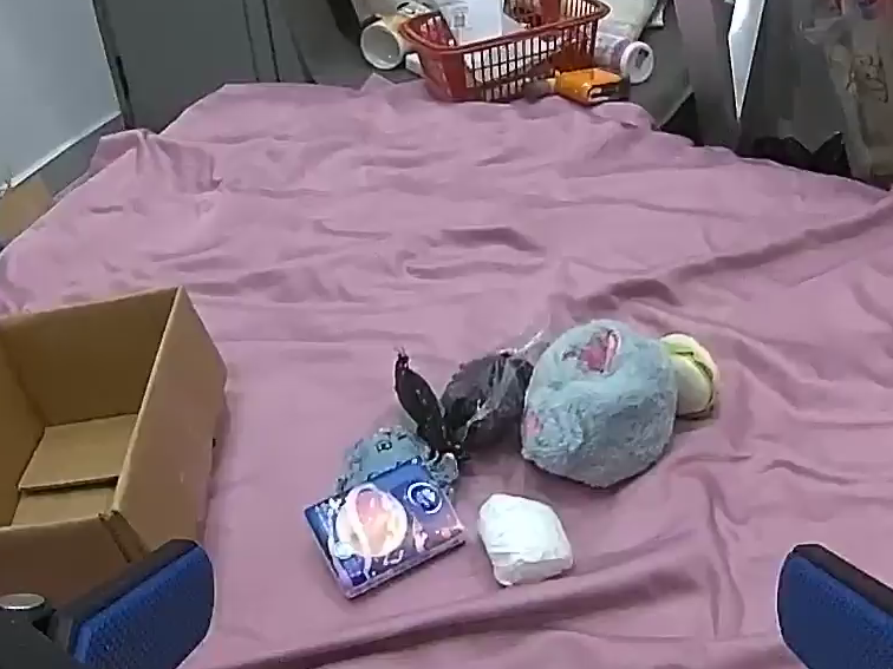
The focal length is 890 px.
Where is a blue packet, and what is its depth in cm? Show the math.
Position in the image: (392, 525)
Edge pixels: (324, 556), (447, 495)
Apparent size = √((447 - 324)² + (556 - 495)²) = 137 px
Actual size ≈ 7.3 cm
Depth = focal length · actual size / apparent size = 890 · 7.3 / 137 = 47.4 cm
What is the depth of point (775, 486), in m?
0.49
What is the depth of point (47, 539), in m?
0.38
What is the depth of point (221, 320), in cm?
65.0
